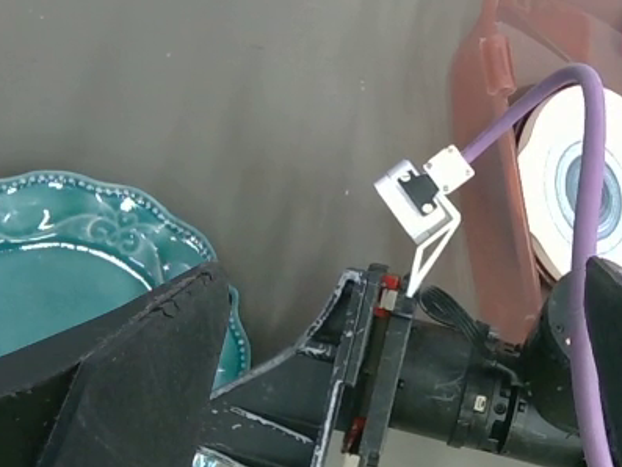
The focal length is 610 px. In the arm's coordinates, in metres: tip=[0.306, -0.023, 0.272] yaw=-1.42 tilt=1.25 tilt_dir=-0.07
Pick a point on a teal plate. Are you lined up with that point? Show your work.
Teal plate: pixel (3, 264)
Going straight down, the gripper lands at: (171, 344)
Offset right in the image ≈ -0.091 m
Offset up in the image ≈ 0.036 m
Image right, in the arm's axes = (cos(yaw), sin(yaw)) = (cos(-1.42), sin(-1.42)) = (0.150, -0.989)
Image up, in the arm's axes = (-sin(yaw), cos(yaw)) = (0.989, 0.150)
Move = offset right * image right + offset up * image up = -0.091 * (0.150, -0.989) + 0.036 * (0.989, 0.150) = (0.022, 0.095) m
Target = tip + move = (0.306, -0.023) + (0.022, 0.095) = (0.328, 0.072) m
Distance to move = sqrt(0.022^2 + 0.095^2) = 0.098 m
Lined up (within 0.02 m)? 0.098 >= 0.02, so no
